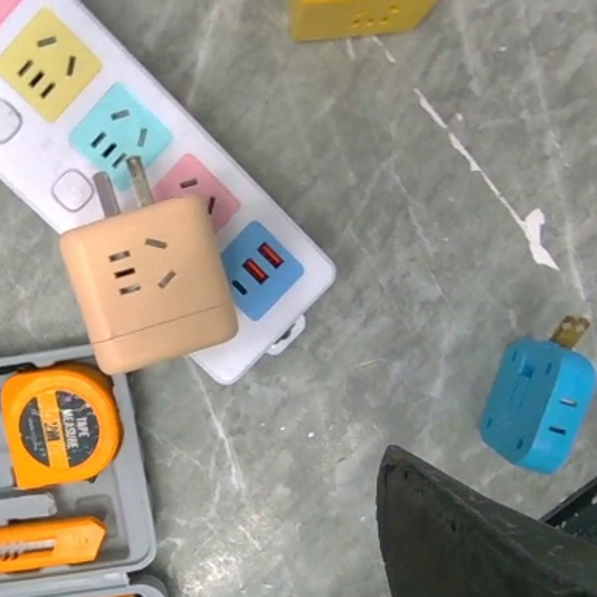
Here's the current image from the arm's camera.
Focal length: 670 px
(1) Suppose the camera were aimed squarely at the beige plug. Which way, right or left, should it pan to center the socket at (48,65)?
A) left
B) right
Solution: A
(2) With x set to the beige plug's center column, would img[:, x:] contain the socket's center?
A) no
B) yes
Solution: A
